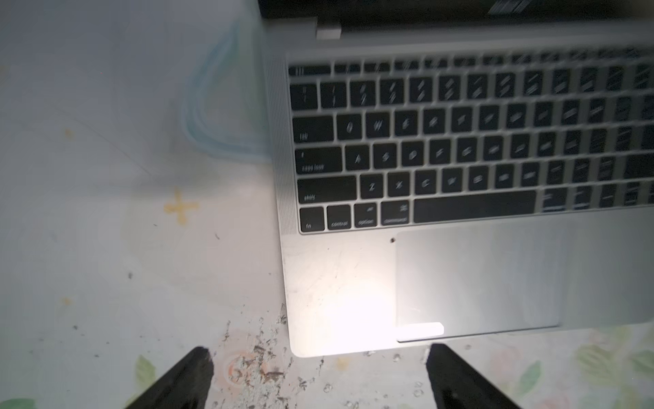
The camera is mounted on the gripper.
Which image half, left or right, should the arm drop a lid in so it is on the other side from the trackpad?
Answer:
Left
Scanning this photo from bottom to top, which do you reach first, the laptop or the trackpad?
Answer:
The trackpad
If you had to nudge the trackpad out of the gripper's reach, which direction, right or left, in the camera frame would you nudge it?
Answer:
Right
